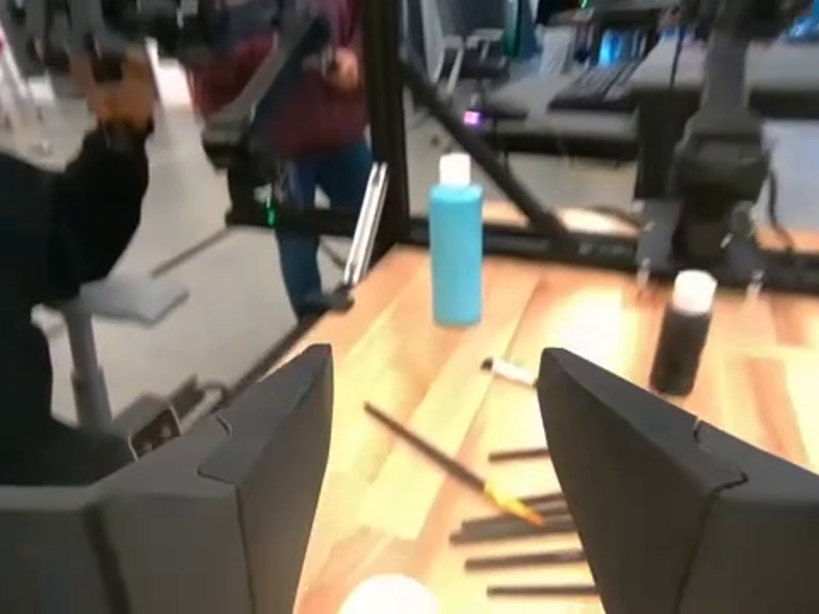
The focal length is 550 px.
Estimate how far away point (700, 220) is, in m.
0.575
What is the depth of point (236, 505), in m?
0.058
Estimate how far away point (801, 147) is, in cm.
352.8
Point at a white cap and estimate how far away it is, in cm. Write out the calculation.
Pixel: (695, 283)
Opposite edges: (689, 314), (698, 271)
Apparent size = sqrt((698 - 689)^2 + (314 - 271)^2) = 44 px
Physical size ≈ 3.4 cm
Depth = focal length * physical size / apparent size = 550 * 3.4 / 44 = 42.5 cm
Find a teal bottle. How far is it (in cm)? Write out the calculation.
Pixel: (456, 232)
Opposite edges: (455, 154), (455, 326)
Apparent size = 326 - 154 = 172 px
Physical size ≈ 16.5 cm
Depth = focal length * physical size / apparent size = 550 * 16.5 / 172 = 52.8 cm
